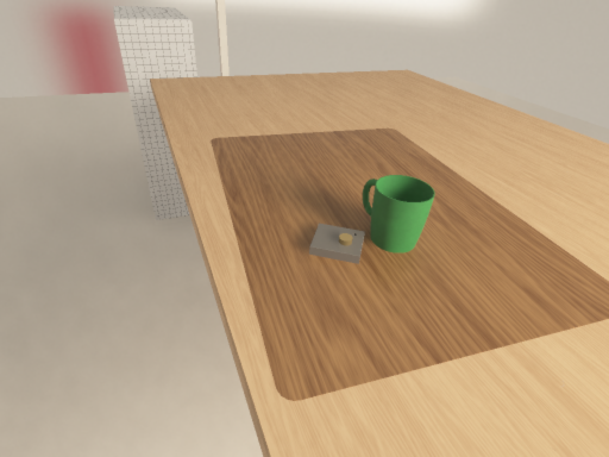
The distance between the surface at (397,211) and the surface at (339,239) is 8.3 cm.
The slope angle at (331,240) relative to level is 0°.
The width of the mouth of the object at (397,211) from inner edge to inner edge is 7.3 cm.
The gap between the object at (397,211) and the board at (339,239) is 0.8 cm.
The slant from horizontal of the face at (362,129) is 0°.
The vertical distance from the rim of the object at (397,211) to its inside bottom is 8.0 cm.
